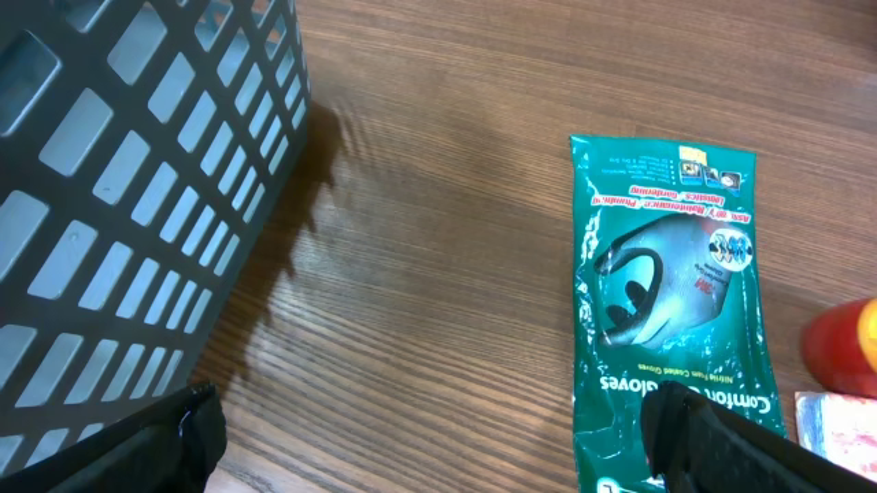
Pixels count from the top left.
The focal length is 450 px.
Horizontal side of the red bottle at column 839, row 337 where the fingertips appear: left
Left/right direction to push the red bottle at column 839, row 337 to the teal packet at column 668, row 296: left.
